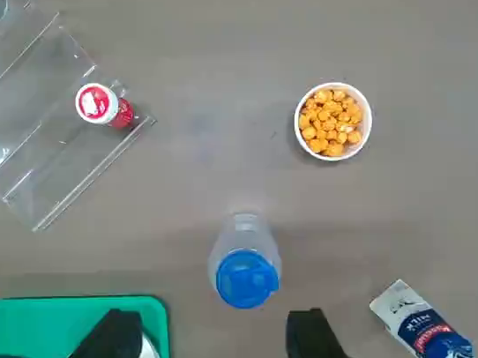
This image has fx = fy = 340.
<question>How much jaw opening does the blue cap at (246,279) require? (in millimetres) Format: JSON</question>
<answer>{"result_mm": 62}</answer>
